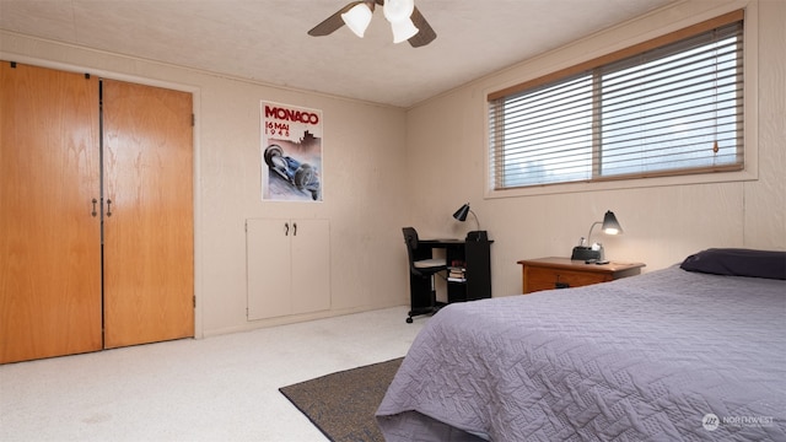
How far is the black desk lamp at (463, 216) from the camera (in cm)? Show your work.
Endpoints: (463, 204), (480, 230)
Physical size ≈ 31.2 cm
Size in the image = √((480 - 463)² + (230 - 204)²) = 31 px
Focal length ≈ 400 px
Distance from the camera = focal length × physical size / size in the image = 400 × 31.2 / 31 = 402.6 cm
